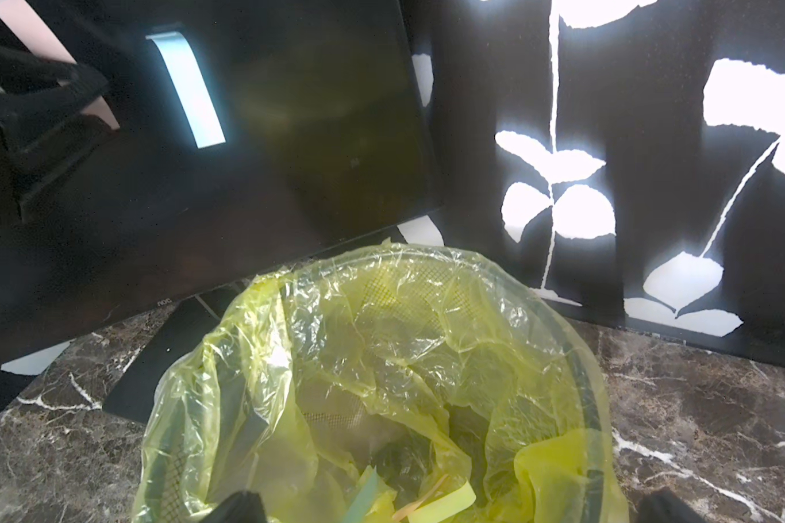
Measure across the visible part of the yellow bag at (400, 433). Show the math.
Physical size ≈ 24.3 cm
Edge pixels: (145, 433), (610, 433)
Size in pixels = 610 - 145 = 465 px
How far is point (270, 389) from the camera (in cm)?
25.6
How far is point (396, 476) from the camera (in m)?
0.43
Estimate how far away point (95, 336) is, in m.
0.62
